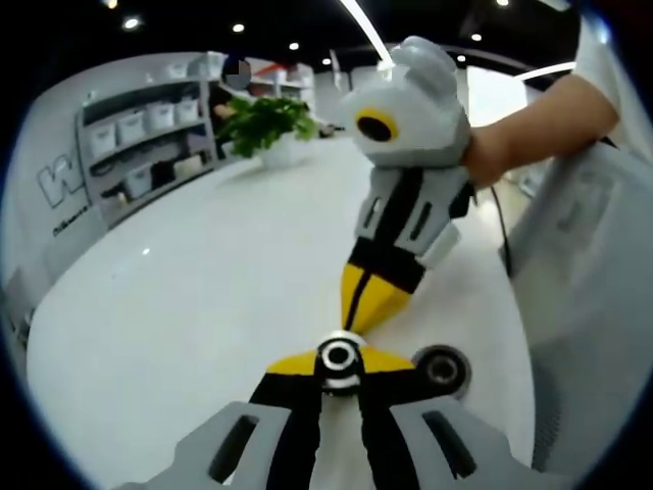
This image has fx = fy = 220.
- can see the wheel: YES
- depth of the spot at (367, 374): 82 mm
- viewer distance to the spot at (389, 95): 91 mm
